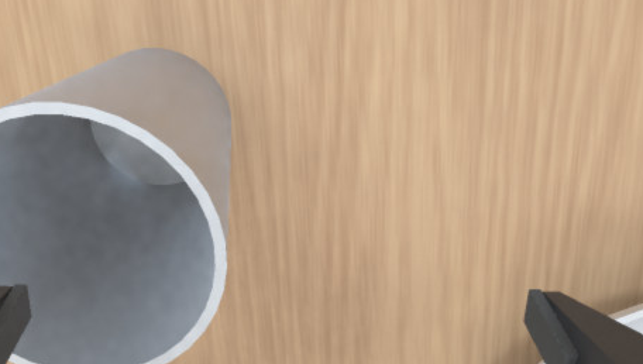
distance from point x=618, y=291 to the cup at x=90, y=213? 8.5 inches.
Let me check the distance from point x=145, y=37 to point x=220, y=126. 2.3 inches.
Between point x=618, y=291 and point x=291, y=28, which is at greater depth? Point x=618, y=291.
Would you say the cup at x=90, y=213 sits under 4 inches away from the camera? No.
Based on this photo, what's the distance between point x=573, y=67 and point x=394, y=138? 2.8 inches.
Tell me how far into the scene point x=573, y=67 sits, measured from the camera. 11.1 inches.
